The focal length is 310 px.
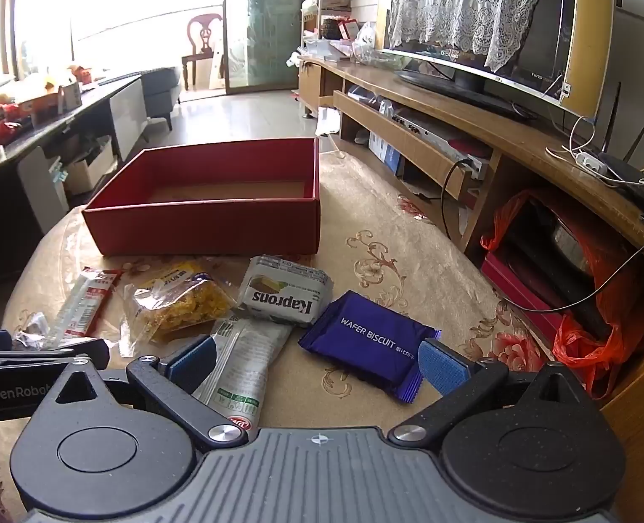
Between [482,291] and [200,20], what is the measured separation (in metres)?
3.922

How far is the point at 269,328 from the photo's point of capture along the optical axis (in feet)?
0.836

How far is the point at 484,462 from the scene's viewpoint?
0.043 metres

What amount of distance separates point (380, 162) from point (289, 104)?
56.78 inches

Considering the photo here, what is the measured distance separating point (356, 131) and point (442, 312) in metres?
0.907

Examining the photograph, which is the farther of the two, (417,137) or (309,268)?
(417,137)

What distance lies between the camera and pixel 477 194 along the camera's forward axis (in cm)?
53.5

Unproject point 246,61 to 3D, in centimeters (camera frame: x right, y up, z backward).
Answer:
(-66.3, 177.4, -231.0)

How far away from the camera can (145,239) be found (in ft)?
1.029

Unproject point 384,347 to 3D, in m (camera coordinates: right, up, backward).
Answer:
(0.051, -0.069, -0.246)

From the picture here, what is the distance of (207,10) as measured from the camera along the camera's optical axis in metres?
2.546

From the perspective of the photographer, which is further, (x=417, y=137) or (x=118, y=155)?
(x=118, y=155)

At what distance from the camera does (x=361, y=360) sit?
238mm

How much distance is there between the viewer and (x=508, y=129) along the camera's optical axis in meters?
0.456

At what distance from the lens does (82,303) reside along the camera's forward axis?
0.858 ft

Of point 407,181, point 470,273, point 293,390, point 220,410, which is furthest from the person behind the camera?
point 407,181

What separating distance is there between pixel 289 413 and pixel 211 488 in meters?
0.191

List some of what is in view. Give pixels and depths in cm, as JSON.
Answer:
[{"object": "TV cabinet", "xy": [467, 123], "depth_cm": 43.5}, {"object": "purple wafer biscuit", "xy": [369, 342], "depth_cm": 24.9}, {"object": "empty red box", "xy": [202, 228], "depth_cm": 30.7}, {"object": "orange bag", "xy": [585, 342], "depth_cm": 34.3}, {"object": "grey-white pouch", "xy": [240, 371], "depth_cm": 21.4}, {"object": "yellow crisp bag", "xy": [179, 306], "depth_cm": 24.1}]
